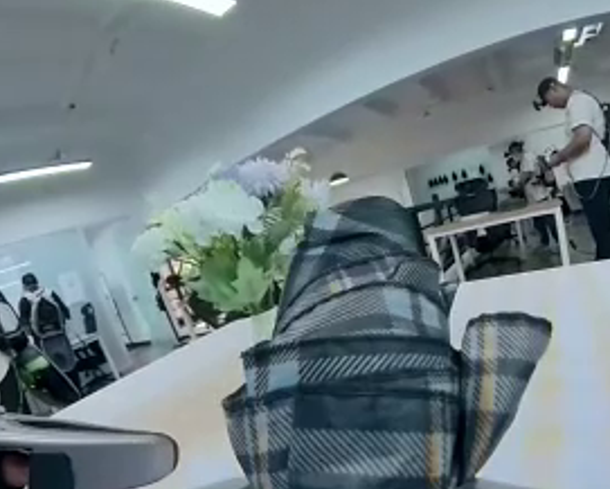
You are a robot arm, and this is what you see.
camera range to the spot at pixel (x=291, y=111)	13 ft
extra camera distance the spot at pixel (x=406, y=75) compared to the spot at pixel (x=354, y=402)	10 ft
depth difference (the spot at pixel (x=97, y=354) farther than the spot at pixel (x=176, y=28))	3 ft
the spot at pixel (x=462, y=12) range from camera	9 ft
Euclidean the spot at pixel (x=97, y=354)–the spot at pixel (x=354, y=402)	19 ft
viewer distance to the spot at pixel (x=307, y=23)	11 ft
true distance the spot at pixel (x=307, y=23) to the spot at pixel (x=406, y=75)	4 ft
